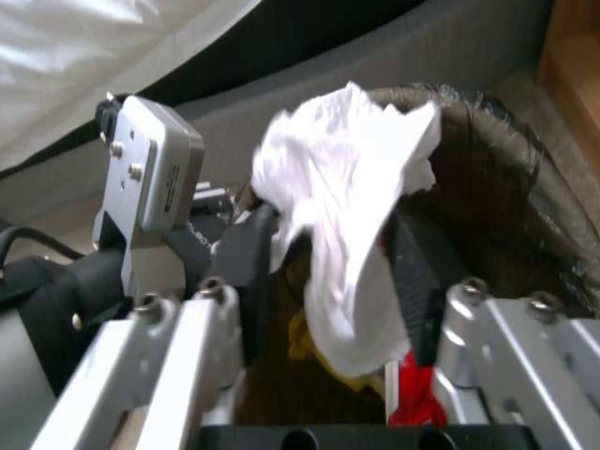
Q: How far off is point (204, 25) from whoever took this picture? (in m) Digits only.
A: 0.45
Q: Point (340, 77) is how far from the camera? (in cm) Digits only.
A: 53
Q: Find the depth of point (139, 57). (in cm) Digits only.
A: 48
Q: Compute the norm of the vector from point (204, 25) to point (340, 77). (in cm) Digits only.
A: 23
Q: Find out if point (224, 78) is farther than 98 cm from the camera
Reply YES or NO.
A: NO.
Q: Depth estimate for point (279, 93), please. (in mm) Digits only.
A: 533
